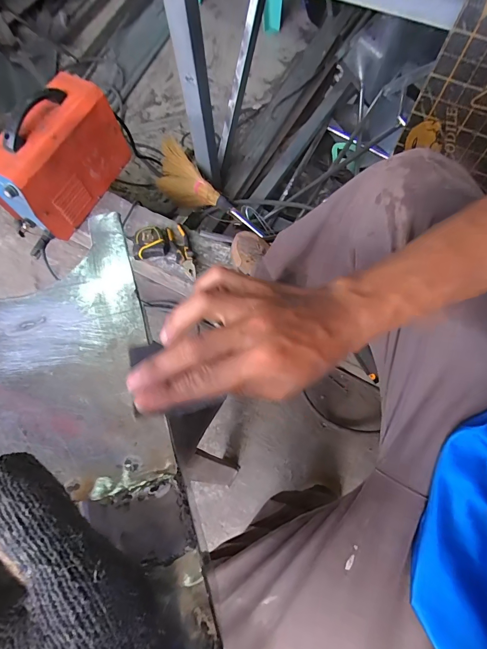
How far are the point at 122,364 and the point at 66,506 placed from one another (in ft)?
0.375

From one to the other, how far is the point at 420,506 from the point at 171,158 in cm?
102.5

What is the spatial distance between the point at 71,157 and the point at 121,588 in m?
0.868

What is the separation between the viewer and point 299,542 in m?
0.340

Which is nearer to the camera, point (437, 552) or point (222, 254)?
point (437, 552)

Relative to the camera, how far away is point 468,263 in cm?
25.7

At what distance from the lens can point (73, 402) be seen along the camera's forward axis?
0.744 feet

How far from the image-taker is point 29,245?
0.970 metres

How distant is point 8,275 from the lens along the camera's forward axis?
973 mm

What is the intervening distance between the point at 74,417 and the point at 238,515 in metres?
0.639

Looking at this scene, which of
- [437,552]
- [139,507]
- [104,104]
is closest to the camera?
[139,507]

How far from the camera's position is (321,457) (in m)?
0.787

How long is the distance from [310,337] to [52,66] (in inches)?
85.46

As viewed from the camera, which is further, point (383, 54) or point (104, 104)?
point (383, 54)

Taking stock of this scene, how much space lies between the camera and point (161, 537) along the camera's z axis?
7.66 inches

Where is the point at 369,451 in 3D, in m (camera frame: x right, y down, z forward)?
(0.296, 0.300, 0.774)

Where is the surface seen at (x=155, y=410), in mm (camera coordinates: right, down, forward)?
(-59, 58, 223)

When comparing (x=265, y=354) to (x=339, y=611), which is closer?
(x=265, y=354)

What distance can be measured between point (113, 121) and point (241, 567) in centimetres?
93.7

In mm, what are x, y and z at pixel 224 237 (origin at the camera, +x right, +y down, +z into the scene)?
(-49, -224, 850)

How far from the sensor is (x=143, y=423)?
0.225 m

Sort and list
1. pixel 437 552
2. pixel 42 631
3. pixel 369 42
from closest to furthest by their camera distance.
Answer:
pixel 42 631
pixel 437 552
pixel 369 42

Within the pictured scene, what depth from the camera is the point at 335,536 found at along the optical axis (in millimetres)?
325
